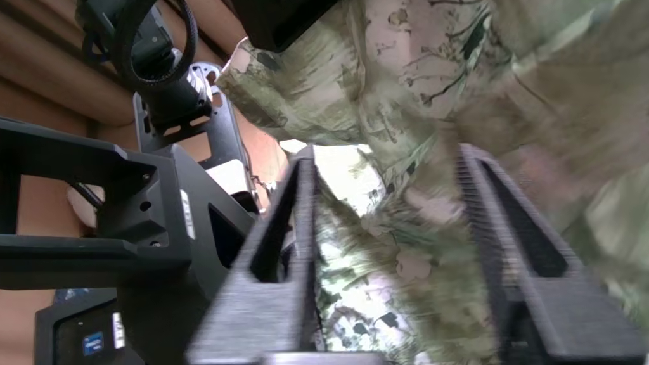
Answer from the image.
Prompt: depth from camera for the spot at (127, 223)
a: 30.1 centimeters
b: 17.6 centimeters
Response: a: 30.1 centimeters

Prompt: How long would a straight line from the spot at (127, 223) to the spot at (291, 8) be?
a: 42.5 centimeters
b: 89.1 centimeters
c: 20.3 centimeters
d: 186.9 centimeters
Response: c: 20.3 centimeters

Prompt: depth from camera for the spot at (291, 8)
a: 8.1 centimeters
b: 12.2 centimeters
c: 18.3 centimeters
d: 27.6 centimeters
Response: c: 18.3 centimeters

